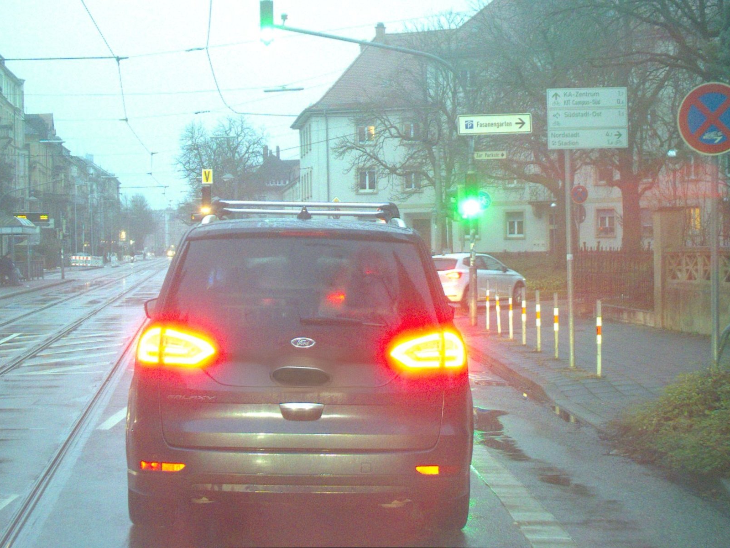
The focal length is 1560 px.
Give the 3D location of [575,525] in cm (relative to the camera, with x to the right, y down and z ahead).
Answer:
(125, 148, 929)

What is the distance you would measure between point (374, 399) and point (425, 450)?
1.16 feet

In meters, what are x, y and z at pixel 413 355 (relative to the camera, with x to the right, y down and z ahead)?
(0.24, 0.40, 7.61)

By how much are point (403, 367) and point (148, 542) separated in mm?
1496

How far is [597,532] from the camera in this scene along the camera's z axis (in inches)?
357

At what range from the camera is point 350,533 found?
7.55 meters

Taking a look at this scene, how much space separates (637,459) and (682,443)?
0.81 m

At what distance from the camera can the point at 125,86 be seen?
43.0m

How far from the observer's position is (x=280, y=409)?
7490 mm

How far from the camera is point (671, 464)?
39.2 feet

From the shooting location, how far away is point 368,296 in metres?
7.60

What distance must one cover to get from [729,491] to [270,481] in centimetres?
416

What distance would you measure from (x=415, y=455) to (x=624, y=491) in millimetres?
3495

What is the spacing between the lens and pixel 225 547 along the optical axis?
7536 millimetres

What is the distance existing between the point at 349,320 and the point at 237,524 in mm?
1113

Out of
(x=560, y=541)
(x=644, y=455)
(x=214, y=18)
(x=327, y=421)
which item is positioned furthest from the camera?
(x=214, y=18)

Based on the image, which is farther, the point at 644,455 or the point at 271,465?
the point at 644,455

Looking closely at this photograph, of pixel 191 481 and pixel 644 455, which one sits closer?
pixel 191 481

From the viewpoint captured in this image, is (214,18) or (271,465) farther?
(214,18)

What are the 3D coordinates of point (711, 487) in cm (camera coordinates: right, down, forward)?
(235, 144, 1066)

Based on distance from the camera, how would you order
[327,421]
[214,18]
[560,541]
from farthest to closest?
[214,18], [560,541], [327,421]

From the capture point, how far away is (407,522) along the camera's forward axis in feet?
25.6

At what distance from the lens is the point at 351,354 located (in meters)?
7.59
